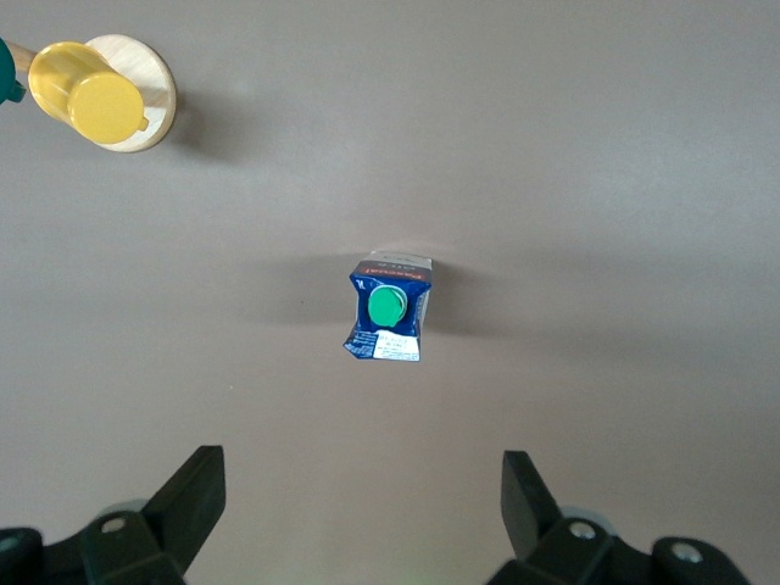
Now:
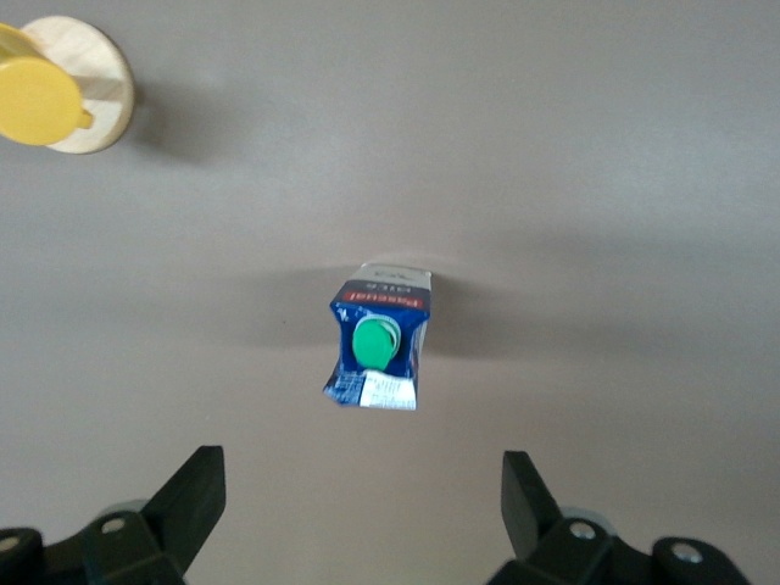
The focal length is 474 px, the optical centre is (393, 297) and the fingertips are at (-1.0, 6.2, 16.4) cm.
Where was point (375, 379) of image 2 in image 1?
[386, 337]
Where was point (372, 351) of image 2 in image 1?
[384, 312]
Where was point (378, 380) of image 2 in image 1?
[388, 338]
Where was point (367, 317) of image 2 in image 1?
[380, 286]
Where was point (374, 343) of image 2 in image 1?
[386, 305]
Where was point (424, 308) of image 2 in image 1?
[427, 281]
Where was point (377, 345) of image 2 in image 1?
[388, 307]
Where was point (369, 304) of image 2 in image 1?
[382, 276]
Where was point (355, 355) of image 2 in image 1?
[370, 316]
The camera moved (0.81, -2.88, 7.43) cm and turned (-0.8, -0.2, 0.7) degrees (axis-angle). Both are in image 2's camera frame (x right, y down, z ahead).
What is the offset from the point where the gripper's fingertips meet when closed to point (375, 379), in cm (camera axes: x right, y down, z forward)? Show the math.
Same point in image 1: (386, 337)
Lens distortion: small
With the camera's turn undone = (386, 337) rotated by (0.8, 0.2, -0.7) degrees = (388, 330)
Parallax in y = 330 − 379 = -49 px
Pixels from centre = 330 − 297 = 33 px
Depth = (focal length × move down − pixels from centre × move ahead) ÷ parallax = (474 × (-2.88) − 33 × 7.43) ÷ (-49) = (-1365.12 − 245.19) ÷ (-49) = -1610.31 ÷ (-49) = 32.9 cm
Right of the camera = (x − centre x) × depth ÷ focal length = (375 − 393) × 32.9 ÷ 474 = -1.2 cm
Down from the camera = (y − centre y) × depth ÷ focal length = (379 − 297) × 32.9 ÷ 474 = 5.7 cm
Offset = (right, down, depth) − fingertips = (-1.2, 5.7, 32.9) − (-1.0, 6.2, 16.4) = (-0.2, -0.5, 16.5) cm
Between the fingers? no
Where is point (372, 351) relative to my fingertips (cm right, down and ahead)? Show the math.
Same point in image 1: (384, 312)
Lens distortion: small
With the camera's turn undone = (384, 312) rotated by (0.8, 0.2, -0.7) degrees = (386, 305)
Parallax in y = 305 − 351 = -46 px
Pixels from centre = 305 − 297 = 8 px
Depth = (focal length × move down − pixels from centre × move ahead) ÷ parallax = (474 × (-2.88) − 8 × 7.43) ÷ (-46) = (-1365.12 − 59.44) ÷ (-46) = -1424.56 ÷ (-46) = 31.0 cm
Right of the camera = (x − centre x) × depth ÷ focal length = (372 − 393) × 31.0 ÷ 474 = -1.4 cm
Down from the camera = (y − centre y) × depth ÷ focal length = (351 − 297) × 31.0 ÷ 474 = 3.5 cm
Offset = (right, down, depth) − fingertips = (-1.4, 3.5, 31.0) − (-1.0, 6.2, 16.4) = (-0.4, -2.7, 14.6) cm
Between the fingers? no
